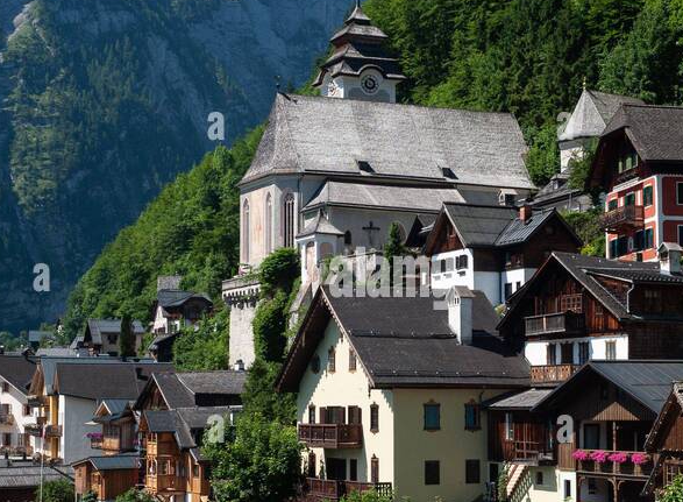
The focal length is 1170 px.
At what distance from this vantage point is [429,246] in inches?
2555

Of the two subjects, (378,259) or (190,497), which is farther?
(378,259)

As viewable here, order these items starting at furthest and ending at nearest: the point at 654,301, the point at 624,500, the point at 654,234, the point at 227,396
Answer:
the point at 227,396 → the point at 654,234 → the point at 654,301 → the point at 624,500

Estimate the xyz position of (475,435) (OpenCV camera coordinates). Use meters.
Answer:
(5.02, 6.89, 43.26)

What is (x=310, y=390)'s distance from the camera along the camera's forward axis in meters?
48.8

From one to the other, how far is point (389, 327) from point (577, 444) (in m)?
10.7

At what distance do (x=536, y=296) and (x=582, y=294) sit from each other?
324 centimetres

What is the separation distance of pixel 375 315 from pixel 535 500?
10.7 metres

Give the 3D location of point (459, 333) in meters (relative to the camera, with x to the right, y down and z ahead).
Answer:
(4.71, 3.31, 46.41)

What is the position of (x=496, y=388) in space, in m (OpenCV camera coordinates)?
(5.87, 5.21, 43.84)

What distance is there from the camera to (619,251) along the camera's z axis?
58405 millimetres

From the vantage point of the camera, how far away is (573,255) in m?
44.6

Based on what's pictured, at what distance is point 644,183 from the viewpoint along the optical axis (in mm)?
56973

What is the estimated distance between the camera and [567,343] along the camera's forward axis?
4388 cm

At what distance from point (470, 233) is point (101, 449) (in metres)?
32.5

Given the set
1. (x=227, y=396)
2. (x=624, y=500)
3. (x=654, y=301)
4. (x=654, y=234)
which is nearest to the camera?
(x=624, y=500)

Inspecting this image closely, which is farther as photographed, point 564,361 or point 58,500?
point 58,500

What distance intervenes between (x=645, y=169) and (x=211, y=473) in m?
25.9

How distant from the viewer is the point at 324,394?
155 ft

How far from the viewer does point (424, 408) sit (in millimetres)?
42822

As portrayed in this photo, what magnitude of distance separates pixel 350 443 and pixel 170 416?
23500 millimetres

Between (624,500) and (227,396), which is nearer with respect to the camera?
(624,500)

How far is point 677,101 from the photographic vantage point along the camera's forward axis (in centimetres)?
7718
